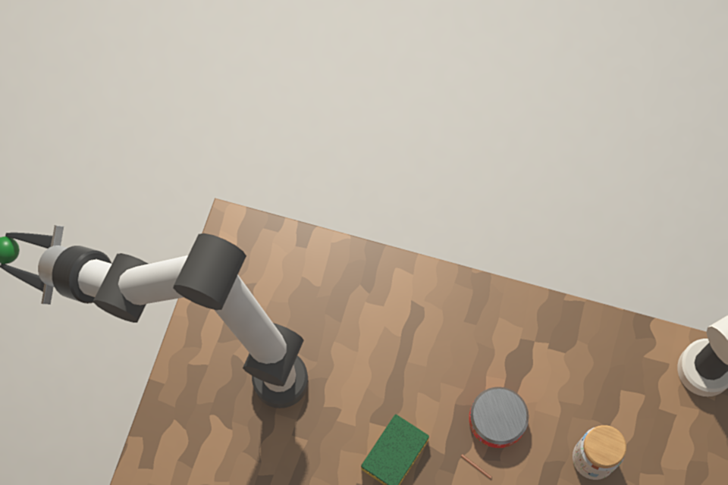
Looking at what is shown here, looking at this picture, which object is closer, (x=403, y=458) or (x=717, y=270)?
(x=403, y=458)

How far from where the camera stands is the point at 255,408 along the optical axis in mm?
1762

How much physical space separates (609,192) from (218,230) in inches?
48.97

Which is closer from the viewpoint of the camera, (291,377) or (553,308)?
(291,377)

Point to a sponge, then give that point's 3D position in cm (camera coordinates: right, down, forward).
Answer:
(394, 452), at (4.4, 30.2, 171.2)

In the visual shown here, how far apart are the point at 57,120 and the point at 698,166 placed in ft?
5.059

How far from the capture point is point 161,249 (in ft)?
9.047

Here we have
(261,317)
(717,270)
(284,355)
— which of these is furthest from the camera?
(717,270)

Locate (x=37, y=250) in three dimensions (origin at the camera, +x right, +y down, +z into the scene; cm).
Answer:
(-75.7, 1.8, 275.8)

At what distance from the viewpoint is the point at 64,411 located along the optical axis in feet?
8.604

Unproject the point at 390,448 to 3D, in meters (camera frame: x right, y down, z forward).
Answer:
(0.038, 0.297, 1.714)

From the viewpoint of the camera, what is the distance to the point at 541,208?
2.791 m

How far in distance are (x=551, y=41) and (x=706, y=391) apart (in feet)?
4.627

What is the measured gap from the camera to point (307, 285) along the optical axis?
1831 millimetres

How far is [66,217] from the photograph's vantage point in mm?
2787

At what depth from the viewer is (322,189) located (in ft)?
9.219

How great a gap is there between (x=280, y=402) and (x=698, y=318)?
1303 millimetres

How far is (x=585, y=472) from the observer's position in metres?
1.698
